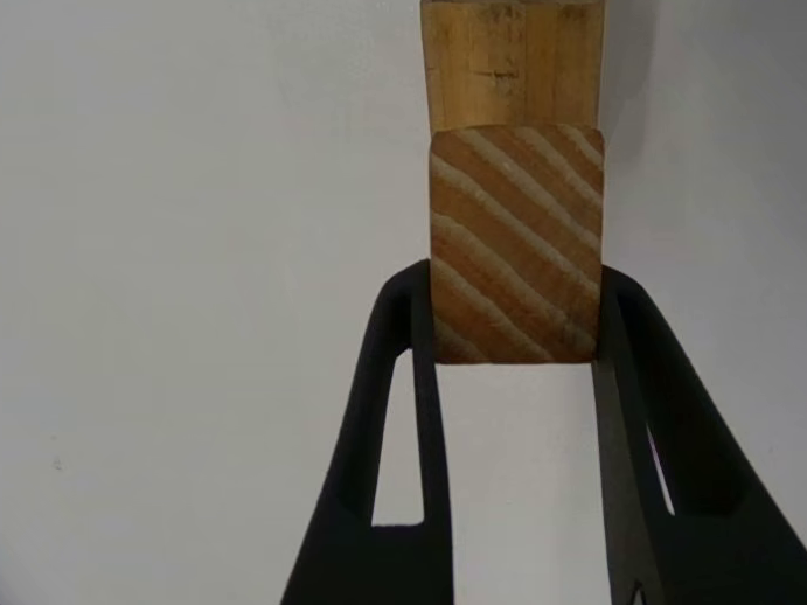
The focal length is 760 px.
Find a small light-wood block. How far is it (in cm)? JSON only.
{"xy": [515, 174], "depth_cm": 10.6}
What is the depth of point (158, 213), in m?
0.235
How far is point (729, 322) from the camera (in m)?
0.201
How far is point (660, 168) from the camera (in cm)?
17.8
